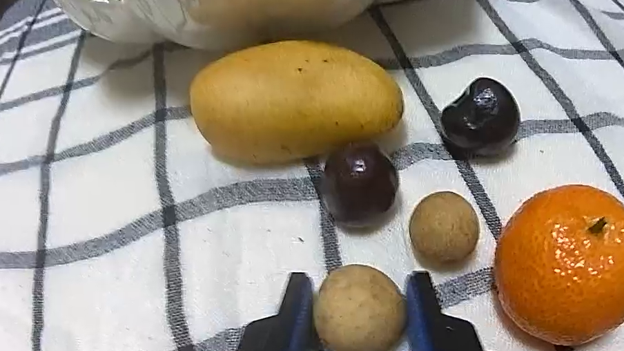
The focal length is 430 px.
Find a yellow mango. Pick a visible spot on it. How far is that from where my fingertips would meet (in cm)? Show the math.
Where the fingertips would meet: at (357, 288), depth ≈ 13.1 cm
Yellow mango: at (295, 102), depth ≈ 13.7 cm
Forward = object depth - fingertip depth = 13.7 - 13.1 = 0.6 cm
Right of the fingertips ≈ -2.1 cm
Down from the fingertips ≈ -5.9 cm
Total distance = √(forward² + right² + down²) = √(0.6² + (-2.1)² + (-5.9)²) = 6.3 cm
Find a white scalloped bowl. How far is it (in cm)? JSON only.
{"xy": [239, 5], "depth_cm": 14.2}
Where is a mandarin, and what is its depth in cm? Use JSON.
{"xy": [571, 264], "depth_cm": 9.7}
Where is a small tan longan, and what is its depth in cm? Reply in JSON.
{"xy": [360, 316], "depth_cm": 10.4}
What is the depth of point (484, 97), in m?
0.147
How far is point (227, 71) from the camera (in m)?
0.139
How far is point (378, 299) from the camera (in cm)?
10.7
